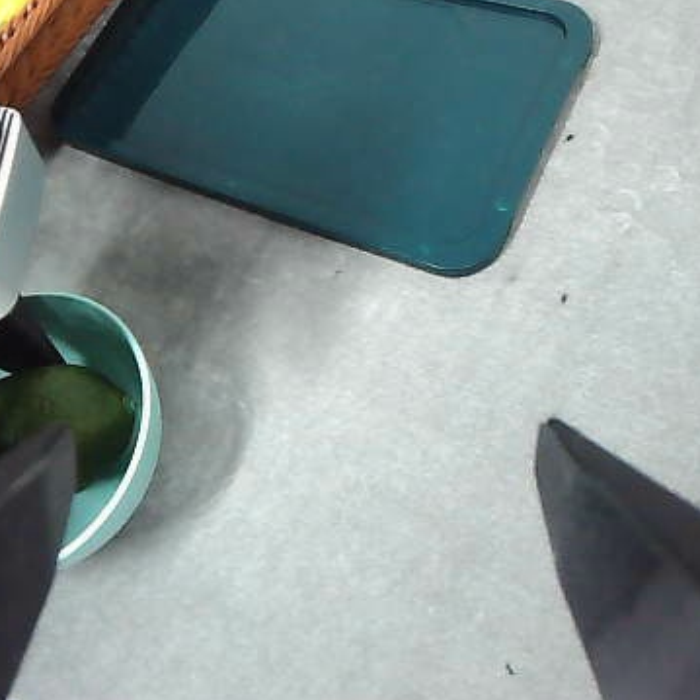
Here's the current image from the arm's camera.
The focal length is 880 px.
1. please estimate depth for the bowl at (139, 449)
Roughly is fine.
About 338mm
2. Test item: indicate whether the dark teal tray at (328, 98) is located left or right of the gripper.
Right
3. How far is the bowl displaced sideways from the gripper fingers? Roughly is fine.
Left: 64mm
4. Approach-axis distance from fingertips to the dark teal tray, please. Roughly is fine.
About 355mm
